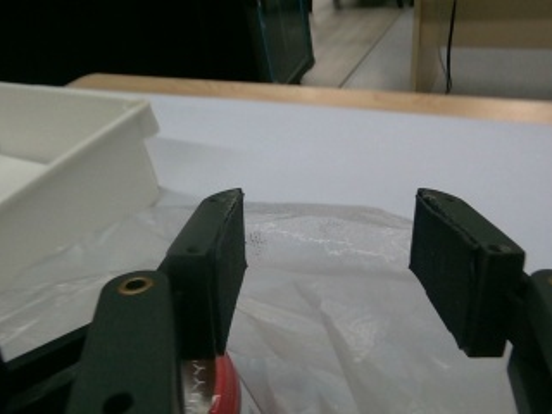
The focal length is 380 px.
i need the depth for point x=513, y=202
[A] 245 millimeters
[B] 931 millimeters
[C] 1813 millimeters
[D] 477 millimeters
A

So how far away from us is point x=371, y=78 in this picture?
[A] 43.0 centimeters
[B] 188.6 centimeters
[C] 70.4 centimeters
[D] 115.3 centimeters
B

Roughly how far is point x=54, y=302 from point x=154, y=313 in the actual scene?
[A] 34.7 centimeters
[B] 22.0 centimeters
B

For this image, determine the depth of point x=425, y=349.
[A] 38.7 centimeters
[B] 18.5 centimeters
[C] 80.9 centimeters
B

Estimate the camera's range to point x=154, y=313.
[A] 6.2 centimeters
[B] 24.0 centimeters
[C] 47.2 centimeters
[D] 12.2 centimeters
A

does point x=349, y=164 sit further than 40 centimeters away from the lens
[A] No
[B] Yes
A

